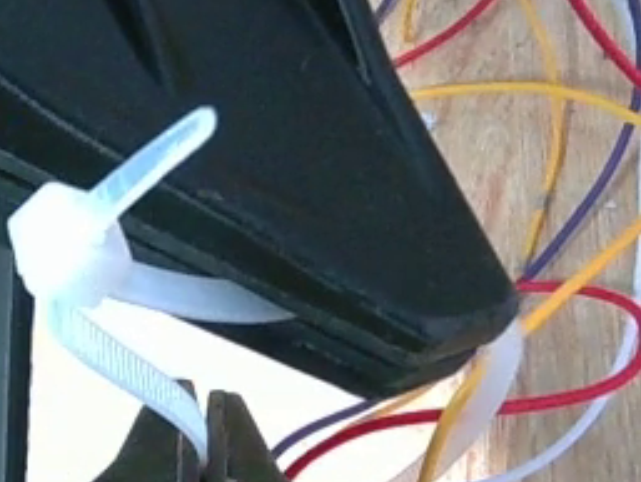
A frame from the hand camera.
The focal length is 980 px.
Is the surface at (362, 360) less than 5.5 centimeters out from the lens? no
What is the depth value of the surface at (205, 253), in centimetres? 8.6 centimeters
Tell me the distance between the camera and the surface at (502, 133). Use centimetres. 20.4 centimeters
